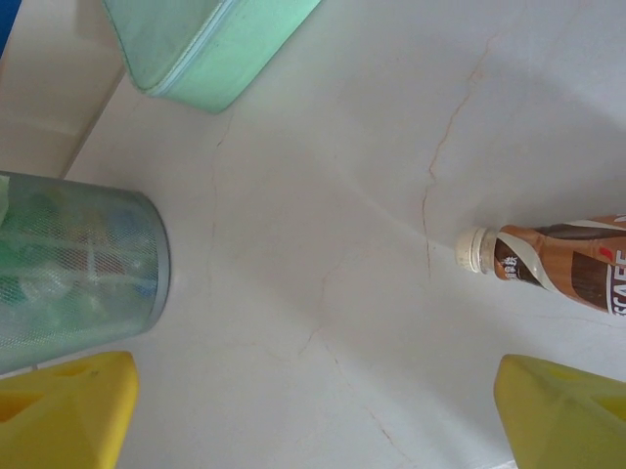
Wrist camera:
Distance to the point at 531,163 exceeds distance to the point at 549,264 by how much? The point at 531,163 is 4.3cm farther back.
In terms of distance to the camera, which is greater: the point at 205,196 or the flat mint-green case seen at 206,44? The point at 205,196 lies farther out.
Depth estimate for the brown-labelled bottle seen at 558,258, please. Estimated at 22.1cm.
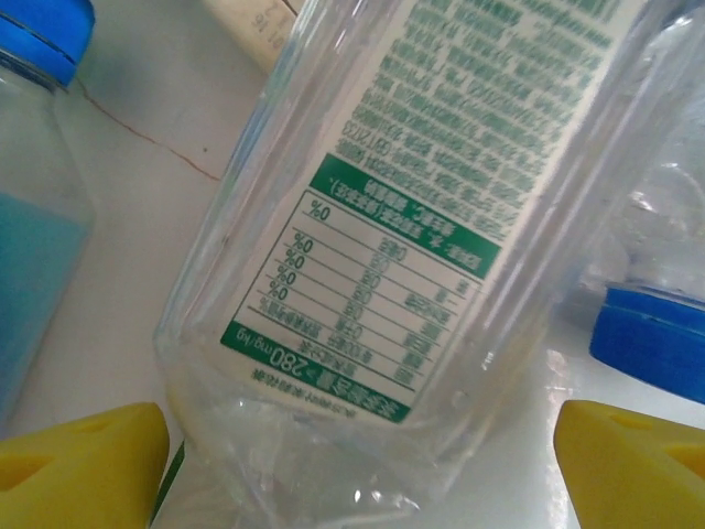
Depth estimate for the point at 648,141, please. Estimated at 11.9cm.
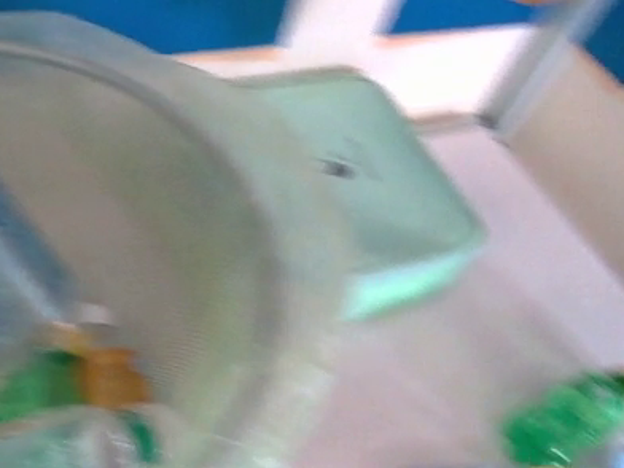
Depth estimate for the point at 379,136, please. Estimated at 66.5cm.
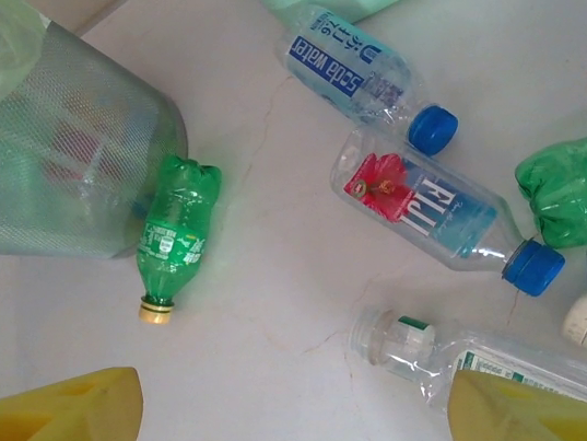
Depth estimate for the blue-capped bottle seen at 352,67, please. Estimated at 31.8cm.
